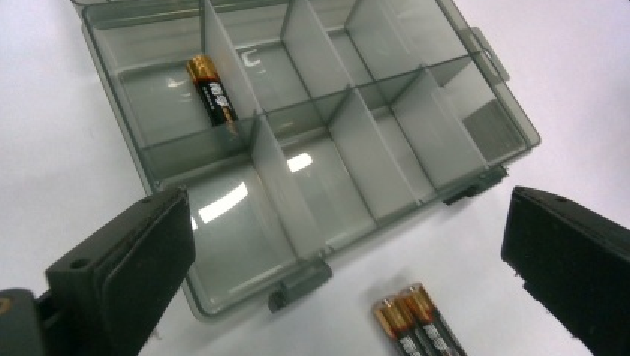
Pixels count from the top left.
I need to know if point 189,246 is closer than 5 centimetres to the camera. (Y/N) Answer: N
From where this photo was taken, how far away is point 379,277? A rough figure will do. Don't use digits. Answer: seventeen centimetres
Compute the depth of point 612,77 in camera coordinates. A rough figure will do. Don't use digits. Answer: thirty-one centimetres
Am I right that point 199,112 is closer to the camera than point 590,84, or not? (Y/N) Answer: Y
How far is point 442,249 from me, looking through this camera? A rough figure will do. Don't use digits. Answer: nineteen centimetres
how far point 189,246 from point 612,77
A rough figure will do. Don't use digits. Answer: forty centimetres
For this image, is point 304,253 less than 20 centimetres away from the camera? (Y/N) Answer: Y
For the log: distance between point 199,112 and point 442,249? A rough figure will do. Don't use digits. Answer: sixteen centimetres
